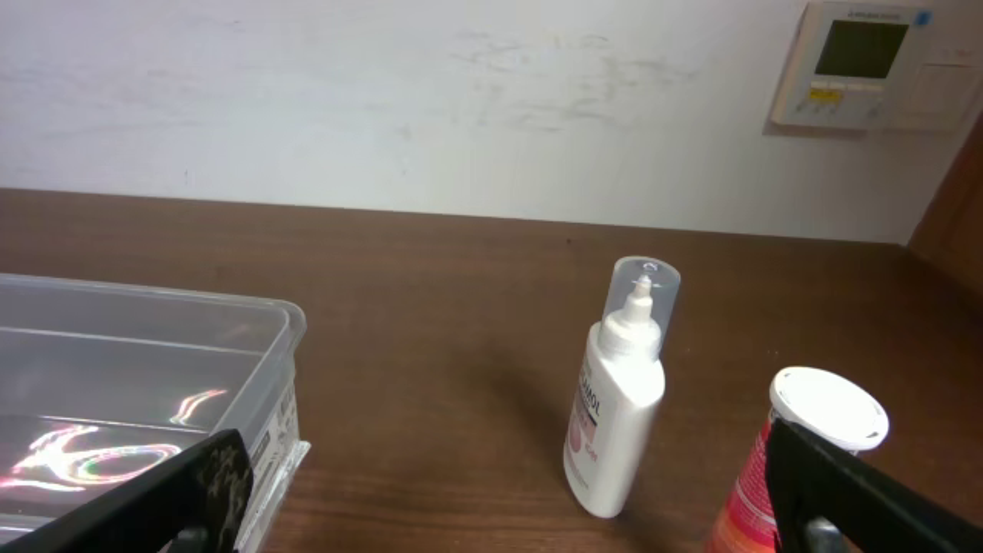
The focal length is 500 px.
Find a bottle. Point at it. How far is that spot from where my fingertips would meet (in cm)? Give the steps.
Where the fingertips would meet: pixel (486, 457), depth ≈ 9.5 cm
Bottle: pixel (622, 377), depth ≈ 22.8 cm
Forward = object depth - fingertip depth = 22.8 - 9.5 = 13.3 cm
Right of the fingertips ≈ 6.2 cm
Down from the fingertips ≈ 1.2 cm
Total distance = √(forward² + right² + down²) = √(13.3² + 6.2² + 1.2²) = 14.7 cm
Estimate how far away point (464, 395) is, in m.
0.349
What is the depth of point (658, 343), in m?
0.232
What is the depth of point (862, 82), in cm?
55.0
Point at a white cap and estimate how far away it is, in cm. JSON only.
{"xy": [820, 401], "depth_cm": 16.4}
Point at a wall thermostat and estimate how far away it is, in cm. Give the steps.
Pixel: (857, 48)
Opposite edges: (789, 61), (910, 70)
Size in pixels = √((910 - 789)² + (70 - 61)²) = 121 px
Physical size ≈ 13.6 cm
Depth = focal length × physical size / size in pixels = 500 × 13.6 / 121 = 56.2 cm
